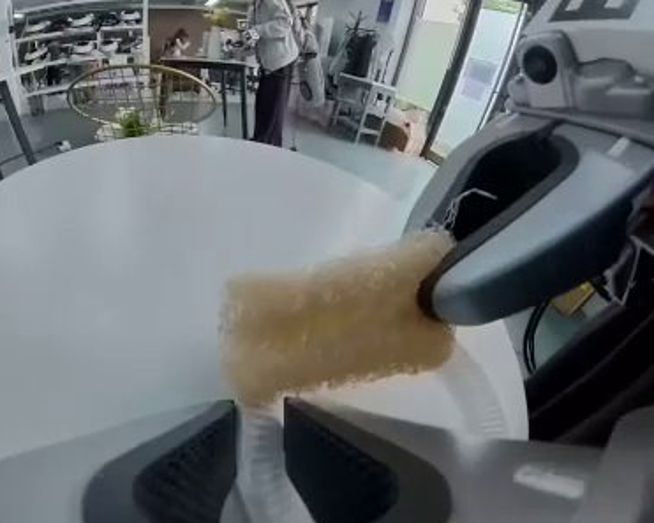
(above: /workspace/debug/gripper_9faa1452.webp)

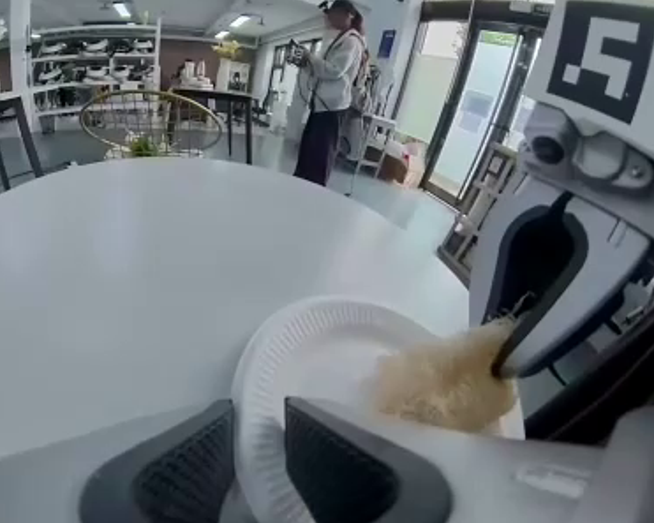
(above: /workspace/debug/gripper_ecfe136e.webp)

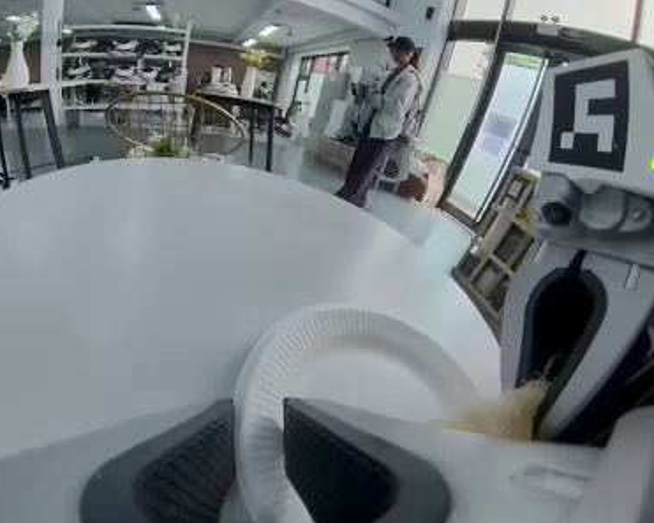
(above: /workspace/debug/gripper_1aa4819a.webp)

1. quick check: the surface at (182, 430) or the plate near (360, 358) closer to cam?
The surface at (182, 430).
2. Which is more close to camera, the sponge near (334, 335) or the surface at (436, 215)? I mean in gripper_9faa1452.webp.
The sponge near (334, 335).
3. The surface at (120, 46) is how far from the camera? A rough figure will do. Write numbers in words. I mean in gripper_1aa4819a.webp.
Two hundred twenty-nine centimetres.
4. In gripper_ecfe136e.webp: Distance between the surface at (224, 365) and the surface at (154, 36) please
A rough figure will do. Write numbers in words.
Four hundred forty-five centimetres.
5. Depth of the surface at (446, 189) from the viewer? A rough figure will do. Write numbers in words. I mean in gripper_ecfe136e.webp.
Three hundred twenty-one centimetres.
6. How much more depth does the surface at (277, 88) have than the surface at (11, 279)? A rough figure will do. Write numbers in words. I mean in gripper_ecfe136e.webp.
Three hundred eighty-nine centimetres.
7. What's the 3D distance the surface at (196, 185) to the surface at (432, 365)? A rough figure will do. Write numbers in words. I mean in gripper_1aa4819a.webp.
Twenty-seven centimetres.
